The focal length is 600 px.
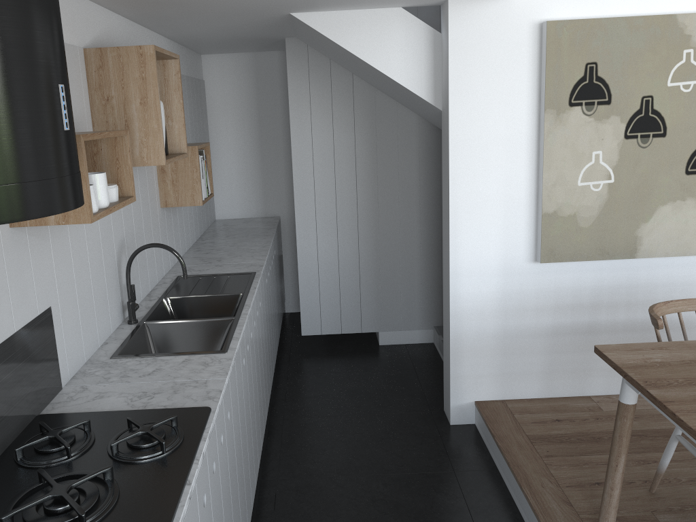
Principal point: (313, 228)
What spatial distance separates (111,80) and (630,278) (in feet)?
9.16

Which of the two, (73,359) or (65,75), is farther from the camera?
(73,359)

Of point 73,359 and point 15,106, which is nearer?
point 15,106

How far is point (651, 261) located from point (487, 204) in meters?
0.95

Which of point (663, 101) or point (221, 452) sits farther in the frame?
point (663, 101)

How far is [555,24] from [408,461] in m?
2.29

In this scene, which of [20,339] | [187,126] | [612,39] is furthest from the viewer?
[187,126]

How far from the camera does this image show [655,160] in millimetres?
3054

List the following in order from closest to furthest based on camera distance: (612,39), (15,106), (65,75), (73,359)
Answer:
(15,106) < (65,75) < (73,359) < (612,39)

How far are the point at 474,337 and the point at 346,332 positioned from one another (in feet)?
4.70

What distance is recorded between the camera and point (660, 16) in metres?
2.92

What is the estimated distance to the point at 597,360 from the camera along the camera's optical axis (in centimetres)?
333

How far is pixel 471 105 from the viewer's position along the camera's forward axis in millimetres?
3061

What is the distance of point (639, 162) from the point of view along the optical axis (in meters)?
3.06

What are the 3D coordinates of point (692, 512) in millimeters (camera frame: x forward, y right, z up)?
(2396, 1518, -1130)

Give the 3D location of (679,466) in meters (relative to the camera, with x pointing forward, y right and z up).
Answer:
(2.69, 1.64, -1.07)

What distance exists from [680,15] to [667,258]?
124 cm

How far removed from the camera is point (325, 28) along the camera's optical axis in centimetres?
315

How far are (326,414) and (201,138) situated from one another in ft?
7.91

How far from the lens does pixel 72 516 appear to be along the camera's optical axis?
137 cm

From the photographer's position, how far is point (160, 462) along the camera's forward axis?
1590 mm

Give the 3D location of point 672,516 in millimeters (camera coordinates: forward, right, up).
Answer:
(2375, 1424, -1139)

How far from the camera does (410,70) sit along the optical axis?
319 cm
